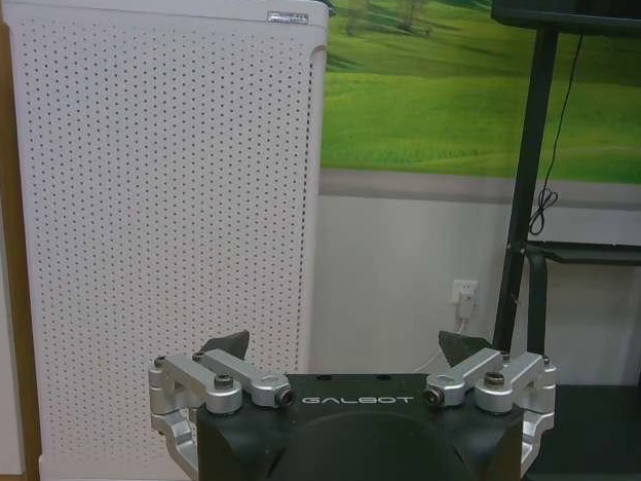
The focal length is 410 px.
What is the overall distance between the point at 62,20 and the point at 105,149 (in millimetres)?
222

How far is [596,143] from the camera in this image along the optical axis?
1.268m

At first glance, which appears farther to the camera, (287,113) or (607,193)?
(607,193)

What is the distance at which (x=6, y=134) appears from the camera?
0.787 meters

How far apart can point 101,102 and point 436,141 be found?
92.5cm

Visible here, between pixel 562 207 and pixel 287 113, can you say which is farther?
pixel 562 207

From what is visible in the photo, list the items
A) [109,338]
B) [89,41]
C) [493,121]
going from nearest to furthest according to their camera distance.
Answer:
[89,41] < [109,338] < [493,121]

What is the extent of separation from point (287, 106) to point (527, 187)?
77.7 centimetres

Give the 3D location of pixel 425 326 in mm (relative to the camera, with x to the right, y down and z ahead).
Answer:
(358, 292, 1367)

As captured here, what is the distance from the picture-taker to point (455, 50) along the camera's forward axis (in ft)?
3.983

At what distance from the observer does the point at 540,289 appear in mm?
1058

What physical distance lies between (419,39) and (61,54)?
3.086 ft

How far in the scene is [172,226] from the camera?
76.5cm

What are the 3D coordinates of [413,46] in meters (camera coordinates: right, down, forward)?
(0.278, -0.579, 1.211)

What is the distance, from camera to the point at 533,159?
3.719ft

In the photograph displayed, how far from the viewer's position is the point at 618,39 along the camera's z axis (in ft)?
3.971

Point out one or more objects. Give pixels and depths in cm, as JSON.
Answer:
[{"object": "white cabinet", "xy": [163, 230], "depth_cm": 76.6}]

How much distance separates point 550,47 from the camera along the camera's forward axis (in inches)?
42.30
